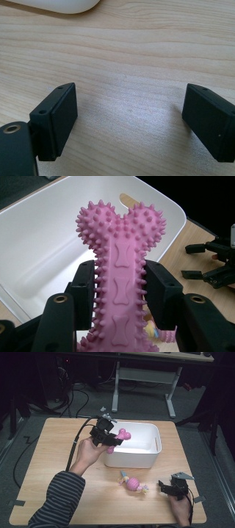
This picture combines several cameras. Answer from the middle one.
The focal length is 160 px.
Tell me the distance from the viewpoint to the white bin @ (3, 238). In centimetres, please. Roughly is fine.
Maybe 20 centimetres.
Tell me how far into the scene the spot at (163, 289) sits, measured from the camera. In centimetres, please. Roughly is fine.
Depth: 7 centimetres.
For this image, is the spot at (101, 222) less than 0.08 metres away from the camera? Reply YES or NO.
NO
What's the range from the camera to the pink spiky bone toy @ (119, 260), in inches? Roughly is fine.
About 4 inches.
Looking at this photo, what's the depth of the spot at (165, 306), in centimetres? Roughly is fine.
That's 8 centimetres.
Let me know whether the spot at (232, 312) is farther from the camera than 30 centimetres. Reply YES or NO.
YES
